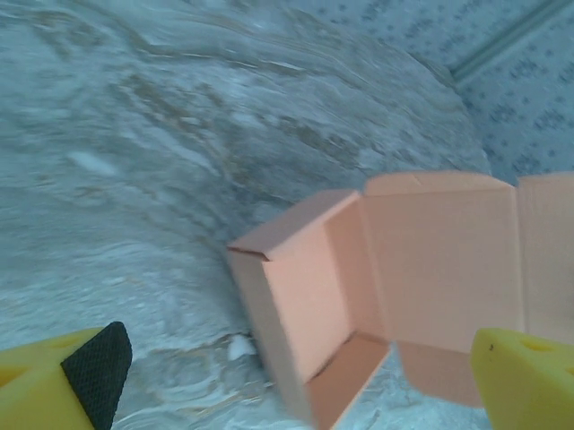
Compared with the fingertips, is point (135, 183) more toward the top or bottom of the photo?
top
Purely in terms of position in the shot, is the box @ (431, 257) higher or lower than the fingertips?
higher
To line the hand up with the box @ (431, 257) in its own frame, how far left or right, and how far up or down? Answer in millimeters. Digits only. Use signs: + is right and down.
(98, 64)
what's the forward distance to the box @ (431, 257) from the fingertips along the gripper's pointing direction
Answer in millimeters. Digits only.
146
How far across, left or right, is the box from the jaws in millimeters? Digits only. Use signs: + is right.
98
